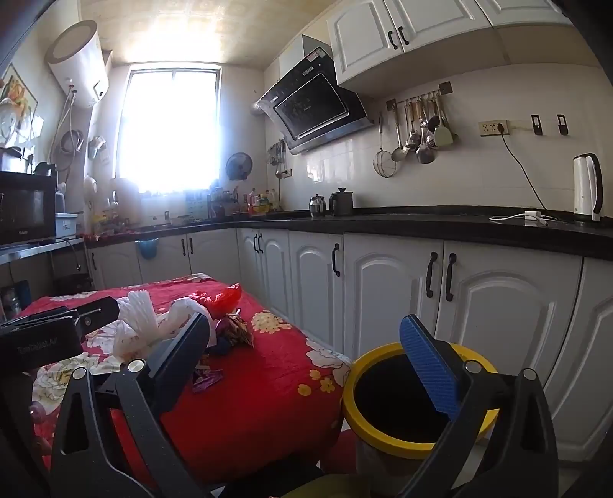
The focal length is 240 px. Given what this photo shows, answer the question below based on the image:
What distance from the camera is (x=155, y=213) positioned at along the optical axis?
76.17 inches

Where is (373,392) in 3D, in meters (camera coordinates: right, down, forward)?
(0.133, 0.274, 0.384)

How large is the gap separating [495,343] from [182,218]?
2.389 m

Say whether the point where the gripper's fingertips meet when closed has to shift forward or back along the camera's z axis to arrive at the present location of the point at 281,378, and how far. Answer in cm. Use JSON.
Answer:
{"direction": "forward", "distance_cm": 15.2}

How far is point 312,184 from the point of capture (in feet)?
6.169

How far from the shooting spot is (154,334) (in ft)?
0.790

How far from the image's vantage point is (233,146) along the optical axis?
228.8 cm

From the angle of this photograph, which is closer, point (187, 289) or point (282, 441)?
point (282, 441)

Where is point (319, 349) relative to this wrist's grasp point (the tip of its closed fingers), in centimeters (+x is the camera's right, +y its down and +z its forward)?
(2.2, 12.1, 22.4)

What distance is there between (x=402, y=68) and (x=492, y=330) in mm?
1154

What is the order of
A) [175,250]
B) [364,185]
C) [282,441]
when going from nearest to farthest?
[282,441], [364,185], [175,250]

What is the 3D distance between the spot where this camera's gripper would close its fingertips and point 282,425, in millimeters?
189

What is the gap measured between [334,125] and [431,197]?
0.812 metres

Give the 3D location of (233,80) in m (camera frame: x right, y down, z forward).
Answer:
(-0.860, -2.066, 2.200)

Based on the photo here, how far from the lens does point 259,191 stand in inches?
96.28

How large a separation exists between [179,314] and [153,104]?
2.700 metres

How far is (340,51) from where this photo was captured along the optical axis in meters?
0.955

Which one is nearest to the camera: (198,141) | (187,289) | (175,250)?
(187,289)

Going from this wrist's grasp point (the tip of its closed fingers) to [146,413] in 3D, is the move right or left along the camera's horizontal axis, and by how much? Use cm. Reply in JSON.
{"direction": "left", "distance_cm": 4.6}

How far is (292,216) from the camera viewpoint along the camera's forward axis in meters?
1.534

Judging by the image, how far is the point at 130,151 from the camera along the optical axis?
1.707 metres

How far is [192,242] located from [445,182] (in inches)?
68.43

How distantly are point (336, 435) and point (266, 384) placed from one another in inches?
5.54

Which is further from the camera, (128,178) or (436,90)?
(128,178)

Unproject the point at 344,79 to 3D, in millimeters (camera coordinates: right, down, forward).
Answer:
(209, -915, 999)

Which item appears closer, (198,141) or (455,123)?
(455,123)

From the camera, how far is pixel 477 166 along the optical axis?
2.674ft
